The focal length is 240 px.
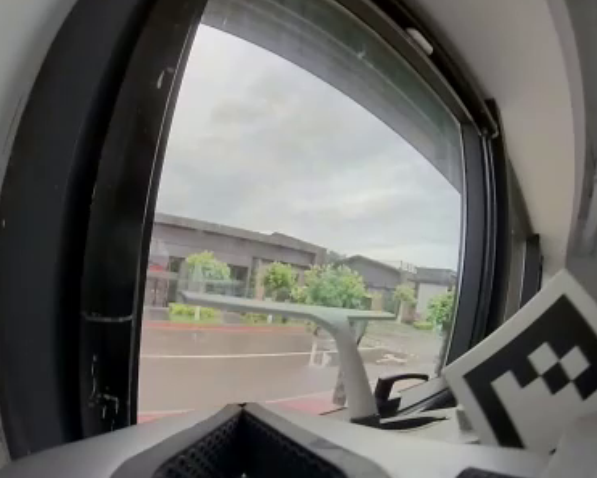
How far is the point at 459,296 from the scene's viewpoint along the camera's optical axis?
0.66 meters

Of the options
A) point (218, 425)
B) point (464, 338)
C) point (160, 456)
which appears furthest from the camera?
point (464, 338)

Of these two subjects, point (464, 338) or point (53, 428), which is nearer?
point (53, 428)

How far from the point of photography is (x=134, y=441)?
0.05 meters

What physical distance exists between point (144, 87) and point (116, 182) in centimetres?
6.9

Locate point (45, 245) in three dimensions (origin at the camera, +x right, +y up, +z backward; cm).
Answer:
(-12.4, 0.3, -8.2)

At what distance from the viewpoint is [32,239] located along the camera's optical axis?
76mm

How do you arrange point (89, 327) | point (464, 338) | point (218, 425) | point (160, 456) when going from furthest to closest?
point (464, 338) > point (89, 327) > point (218, 425) > point (160, 456)

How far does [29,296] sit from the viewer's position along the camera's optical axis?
0.08 meters

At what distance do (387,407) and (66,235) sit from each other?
47.3 centimetres

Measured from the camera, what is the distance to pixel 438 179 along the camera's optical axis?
25.73 inches

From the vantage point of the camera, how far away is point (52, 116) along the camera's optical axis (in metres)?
0.08

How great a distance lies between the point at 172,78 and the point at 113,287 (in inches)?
5.76

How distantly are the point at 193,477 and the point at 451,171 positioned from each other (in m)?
0.84

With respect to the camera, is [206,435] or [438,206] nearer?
[206,435]

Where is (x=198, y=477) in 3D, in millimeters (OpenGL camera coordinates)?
(-29, -79, -52)

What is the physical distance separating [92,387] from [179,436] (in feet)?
0.32

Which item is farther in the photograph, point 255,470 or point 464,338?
point 464,338

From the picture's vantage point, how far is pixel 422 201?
2.022 feet

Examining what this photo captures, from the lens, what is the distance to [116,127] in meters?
0.12

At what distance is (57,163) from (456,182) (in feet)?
2.82

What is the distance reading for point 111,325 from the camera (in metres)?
0.11

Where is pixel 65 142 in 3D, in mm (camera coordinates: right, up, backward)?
(-113, 57, -88)
